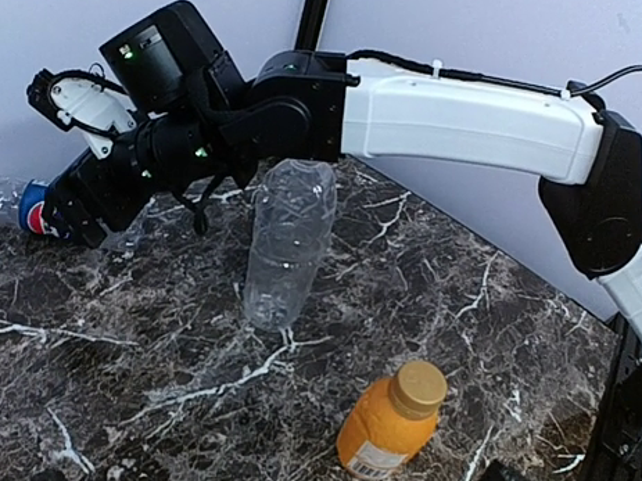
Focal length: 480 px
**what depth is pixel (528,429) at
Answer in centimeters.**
45.4 cm

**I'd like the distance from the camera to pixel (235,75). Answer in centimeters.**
31.5 cm

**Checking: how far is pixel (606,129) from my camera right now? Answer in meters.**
0.274 m

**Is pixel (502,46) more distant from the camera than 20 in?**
yes

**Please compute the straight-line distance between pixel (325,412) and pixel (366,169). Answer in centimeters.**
47.6 cm

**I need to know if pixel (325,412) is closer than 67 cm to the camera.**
yes

